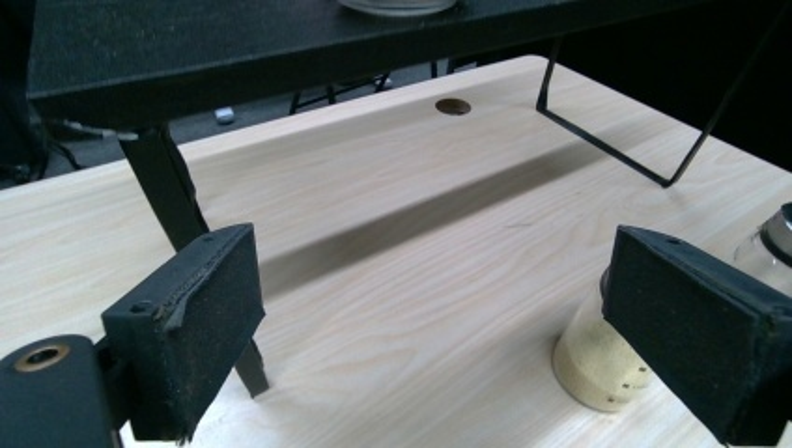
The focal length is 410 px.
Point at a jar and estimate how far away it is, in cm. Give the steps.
Pixel: (604, 374)
Edge pixels: (576, 313), (619, 410)
Size in the image = √((619 − 576)² + (410 − 313)²) = 106 px
Physical size ≈ 6.8 cm
Distance = focal length × physical size / size in the image = 410 × 6.8 / 106 = 26.3 cm
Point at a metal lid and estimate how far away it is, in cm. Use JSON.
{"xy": [776, 228], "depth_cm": 25.7}
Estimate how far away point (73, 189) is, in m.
0.413
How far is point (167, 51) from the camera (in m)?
0.137
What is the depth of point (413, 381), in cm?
28.0
